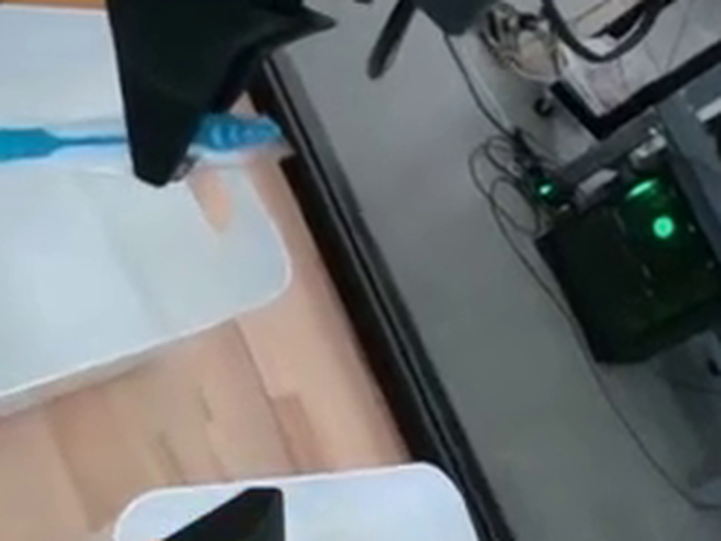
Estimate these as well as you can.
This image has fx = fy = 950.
The distance from the camera to pixel (518, 283) comes out to 2.92 m.
The z-distance from the camera to pixel (710, 263) is 2.88 m.
Pixel (559, 196) lies at roughly 3.32 m from the camera.
The depth of pixel (545, 216) is 3.26 m.
Between pixel (553, 283) and pixel (245, 324), the one that comes first in depth is pixel (245, 324).
The segment joining pixel (559, 196) and pixel (518, 283) has a length of 0.55 m.
Pixel (338, 62) has a depth from the camera of 2.76 m.
